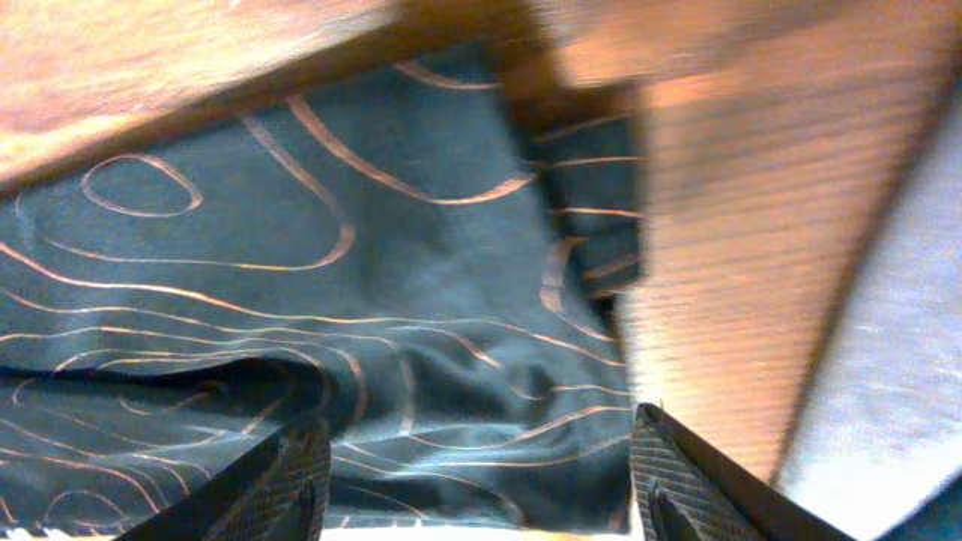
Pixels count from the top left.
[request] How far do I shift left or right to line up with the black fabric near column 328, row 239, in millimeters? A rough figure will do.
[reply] left: 31 mm
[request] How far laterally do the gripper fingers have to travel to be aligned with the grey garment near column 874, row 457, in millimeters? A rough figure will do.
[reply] right: 119 mm
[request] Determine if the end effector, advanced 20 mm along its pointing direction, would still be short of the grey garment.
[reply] yes
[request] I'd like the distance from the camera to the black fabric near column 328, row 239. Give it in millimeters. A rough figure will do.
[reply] 103 mm
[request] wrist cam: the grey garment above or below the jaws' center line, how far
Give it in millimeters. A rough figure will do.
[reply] down: 41 mm
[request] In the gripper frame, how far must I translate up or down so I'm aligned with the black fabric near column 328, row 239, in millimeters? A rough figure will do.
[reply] up: 34 mm
